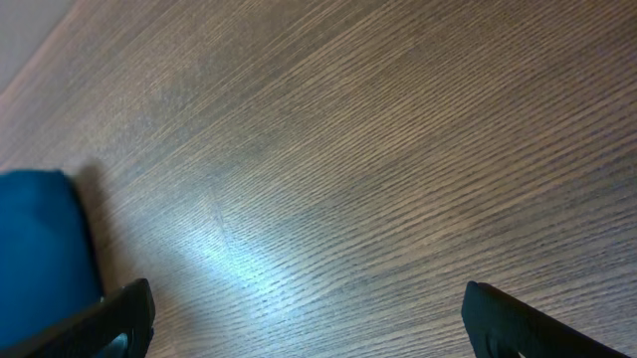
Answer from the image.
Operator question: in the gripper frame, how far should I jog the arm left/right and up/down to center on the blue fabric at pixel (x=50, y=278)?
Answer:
8.2 inches to the left / 4.2 inches down.
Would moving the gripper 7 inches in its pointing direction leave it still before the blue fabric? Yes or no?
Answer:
No.
